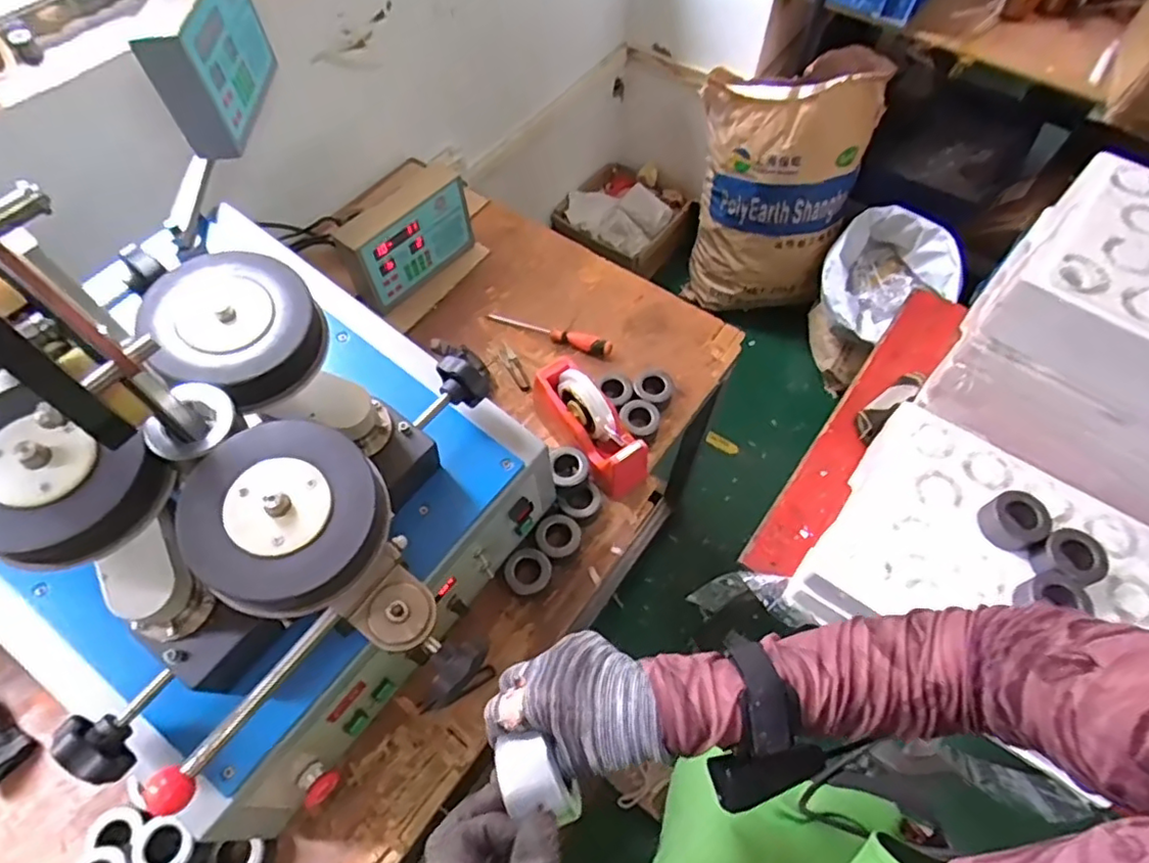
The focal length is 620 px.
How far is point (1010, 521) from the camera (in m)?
0.69
